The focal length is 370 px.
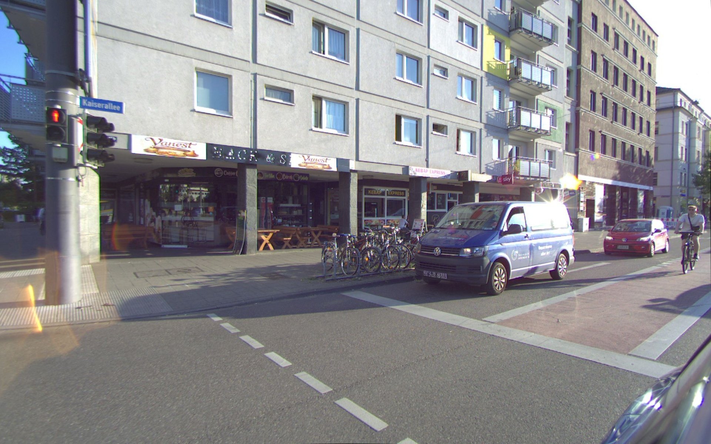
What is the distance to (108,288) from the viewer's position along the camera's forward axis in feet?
23.6

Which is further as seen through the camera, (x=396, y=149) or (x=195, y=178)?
(x=396, y=149)

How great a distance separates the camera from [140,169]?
52.2 feet

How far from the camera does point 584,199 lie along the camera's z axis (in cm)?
2888

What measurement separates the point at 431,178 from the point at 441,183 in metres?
2.27

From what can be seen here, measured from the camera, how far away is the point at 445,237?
7.77 meters

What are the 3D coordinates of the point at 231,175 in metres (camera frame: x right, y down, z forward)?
(-4.73, -1.63, 14.58)

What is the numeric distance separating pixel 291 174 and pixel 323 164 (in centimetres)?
255

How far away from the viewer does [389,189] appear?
77.3 ft

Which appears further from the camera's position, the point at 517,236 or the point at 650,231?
the point at 650,231

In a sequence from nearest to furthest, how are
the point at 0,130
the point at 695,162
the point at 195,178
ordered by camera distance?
the point at 0,130, the point at 195,178, the point at 695,162

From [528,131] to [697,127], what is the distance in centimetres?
4808

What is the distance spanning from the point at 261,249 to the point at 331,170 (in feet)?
15.0

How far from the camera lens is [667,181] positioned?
4953 cm

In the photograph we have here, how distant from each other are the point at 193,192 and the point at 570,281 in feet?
49.4

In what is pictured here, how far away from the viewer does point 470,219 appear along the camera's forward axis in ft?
31.3

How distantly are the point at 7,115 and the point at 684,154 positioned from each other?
6596 cm

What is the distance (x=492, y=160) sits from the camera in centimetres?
2103

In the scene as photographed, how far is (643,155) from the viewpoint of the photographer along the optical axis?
126ft

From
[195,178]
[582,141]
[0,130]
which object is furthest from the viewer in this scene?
[582,141]

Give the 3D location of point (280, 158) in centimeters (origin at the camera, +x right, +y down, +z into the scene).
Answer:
(-246, -199, 1292)

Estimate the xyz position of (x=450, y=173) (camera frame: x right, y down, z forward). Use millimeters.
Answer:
(5065, -2157, 18656)

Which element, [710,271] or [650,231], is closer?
[710,271]
